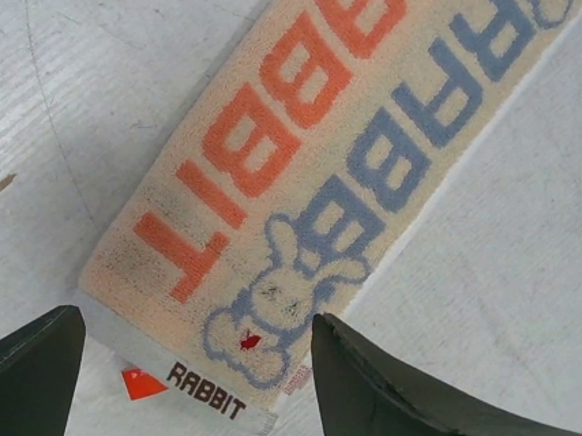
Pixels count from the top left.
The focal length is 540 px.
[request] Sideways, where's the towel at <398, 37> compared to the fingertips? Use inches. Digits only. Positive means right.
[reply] +3.6
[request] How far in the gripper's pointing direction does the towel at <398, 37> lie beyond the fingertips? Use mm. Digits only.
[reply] 160
